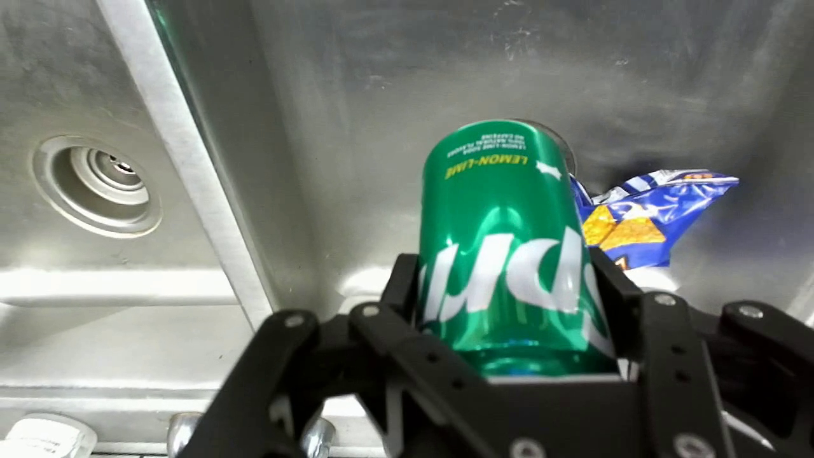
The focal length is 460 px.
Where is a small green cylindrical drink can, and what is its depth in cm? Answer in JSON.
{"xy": [510, 303], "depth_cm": 12.3}
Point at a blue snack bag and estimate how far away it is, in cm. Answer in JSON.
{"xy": [637, 218], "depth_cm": 33.7}
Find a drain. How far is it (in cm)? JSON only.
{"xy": [89, 179], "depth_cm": 45.7}
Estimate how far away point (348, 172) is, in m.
0.400
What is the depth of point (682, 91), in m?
0.341
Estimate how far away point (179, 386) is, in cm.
42.5
